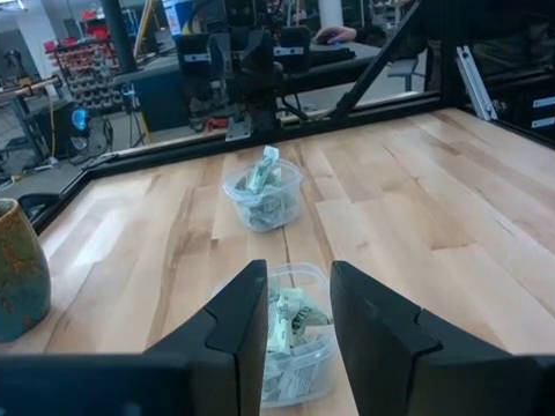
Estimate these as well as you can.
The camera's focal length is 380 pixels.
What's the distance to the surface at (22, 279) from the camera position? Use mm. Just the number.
312
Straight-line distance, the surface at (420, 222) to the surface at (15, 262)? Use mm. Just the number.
365
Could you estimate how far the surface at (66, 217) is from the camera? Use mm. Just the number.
493
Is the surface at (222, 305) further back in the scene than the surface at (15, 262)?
no
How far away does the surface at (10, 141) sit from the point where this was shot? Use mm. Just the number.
3416
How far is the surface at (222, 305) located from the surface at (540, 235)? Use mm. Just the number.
335
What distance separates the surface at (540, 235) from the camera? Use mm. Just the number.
318
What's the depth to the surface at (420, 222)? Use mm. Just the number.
360
